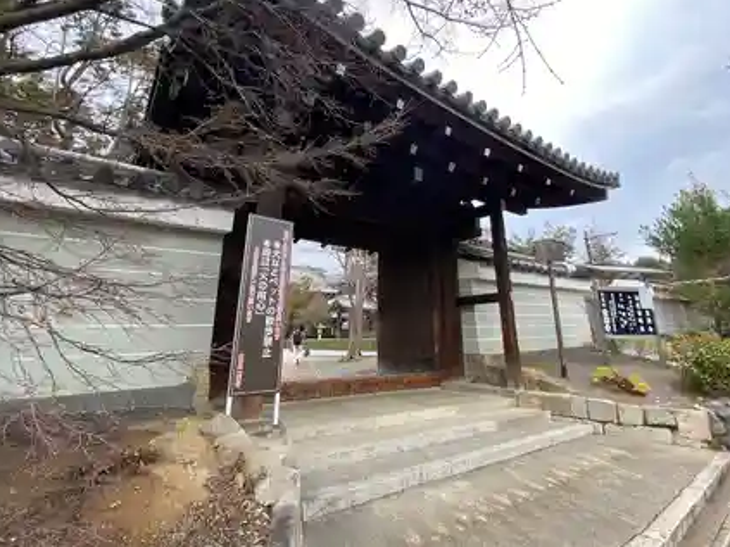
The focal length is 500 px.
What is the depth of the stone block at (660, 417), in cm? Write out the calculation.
Endpoints: (644, 414), (676, 419)
True size ≈ 39.6 cm
Size in pixels = √((676 - 644)² + (419 - 414)²) = 32 px
Distance from the camera = focal length × true size / size in pixels = 500 × 39.6 / 32 = 618.8 cm
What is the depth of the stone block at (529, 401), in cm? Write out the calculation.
Endpoints: (514, 397), (542, 401)
True size ≈ 36.4 cm
Size in pixels = √((542 - 514)² + (401 - 397)²) = 28 px
Distance from the camera = focal length × true size / size in pixels = 500 × 36.4 / 28 = 650.0 cm
